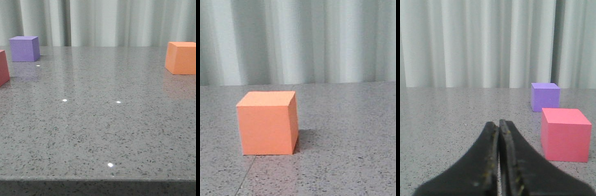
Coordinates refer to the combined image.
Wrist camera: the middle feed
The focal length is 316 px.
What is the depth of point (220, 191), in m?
0.309
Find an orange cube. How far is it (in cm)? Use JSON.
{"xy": [267, 122], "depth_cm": 36.5}
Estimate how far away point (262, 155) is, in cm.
38.1
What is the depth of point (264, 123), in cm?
36.5
